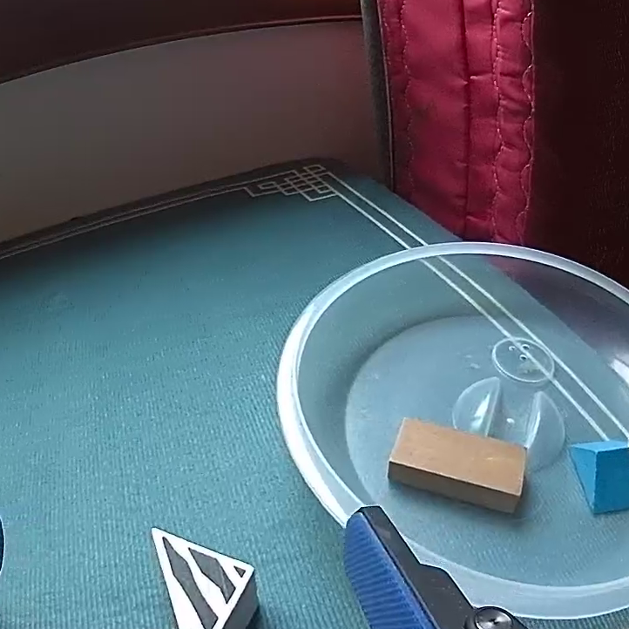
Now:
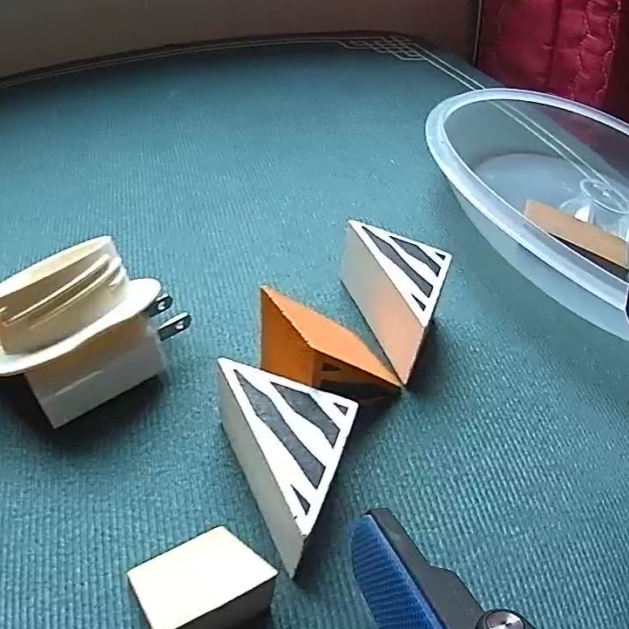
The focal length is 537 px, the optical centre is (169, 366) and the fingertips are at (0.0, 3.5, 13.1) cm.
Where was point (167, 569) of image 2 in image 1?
out of view
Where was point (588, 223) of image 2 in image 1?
[482, 428]
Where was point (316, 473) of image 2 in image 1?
out of view
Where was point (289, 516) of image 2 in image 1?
out of view
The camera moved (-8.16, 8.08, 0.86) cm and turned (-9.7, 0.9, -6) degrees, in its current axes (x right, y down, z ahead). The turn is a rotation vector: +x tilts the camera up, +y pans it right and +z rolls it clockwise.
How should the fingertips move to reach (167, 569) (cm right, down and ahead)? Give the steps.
Match in image 1: out of view, so can't triangulate
Depth ≈ 13.2 cm
Right of the camera ≈ -0.1 cm
Down from the camera ≈ 5.3 cm
Offset = (right, down, depth) - fingertips = (-0.1, 5.3, 13.2) - (0.0, 3.5, 13.1) = (-0.1, 1.8, 0.1) cm
Between the fingers? maybe
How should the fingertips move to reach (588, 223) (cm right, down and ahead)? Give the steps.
Match in image 1: (482, 428)
Lens distortion: too large to triangulate
Depth ≈ 20.1 cm
Right of the camera ≈ 21.0 cm
Down from the camera ≈ -7.1 cm
Offset = (right, down, depth) - fingertips = (21.0, -7.1, 20.1) - (0.0, 3.5, 13.1) = (21.0, -10.6, 7.0) cm
Between the fingers? no
